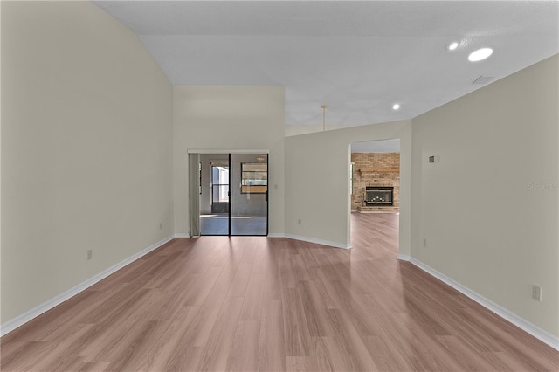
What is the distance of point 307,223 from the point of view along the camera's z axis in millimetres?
4934

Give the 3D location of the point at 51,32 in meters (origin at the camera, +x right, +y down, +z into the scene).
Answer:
(-2.42, -1.62, 2.35)

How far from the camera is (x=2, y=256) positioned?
1.92 metres

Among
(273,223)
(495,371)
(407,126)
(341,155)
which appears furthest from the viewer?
(273,223)

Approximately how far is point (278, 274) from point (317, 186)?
2.26 metres

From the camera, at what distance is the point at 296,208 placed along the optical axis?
509cm

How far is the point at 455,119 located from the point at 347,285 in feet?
8.12

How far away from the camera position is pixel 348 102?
591cm

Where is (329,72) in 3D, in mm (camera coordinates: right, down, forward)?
(1038, -2337, 4594)

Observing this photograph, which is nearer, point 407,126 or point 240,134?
point 407,126

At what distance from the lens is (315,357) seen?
1.60m

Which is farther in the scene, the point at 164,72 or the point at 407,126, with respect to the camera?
the point at 164,72

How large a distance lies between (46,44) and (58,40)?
0.62ft

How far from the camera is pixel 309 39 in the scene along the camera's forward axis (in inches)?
149

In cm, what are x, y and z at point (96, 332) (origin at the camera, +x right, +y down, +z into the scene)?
(-156, 124, 189)

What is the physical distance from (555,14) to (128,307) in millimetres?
6441

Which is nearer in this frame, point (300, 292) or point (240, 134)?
point (300, 292)

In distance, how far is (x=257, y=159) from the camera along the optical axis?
5406mm

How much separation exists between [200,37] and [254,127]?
77.5 inches

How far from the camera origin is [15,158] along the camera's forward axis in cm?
200

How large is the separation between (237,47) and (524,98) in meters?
4.01

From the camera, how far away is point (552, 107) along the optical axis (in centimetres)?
184

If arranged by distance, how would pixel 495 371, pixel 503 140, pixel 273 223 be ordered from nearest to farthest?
1. pixel 495 371
2. pixel 503 140
3. pixel 273 223
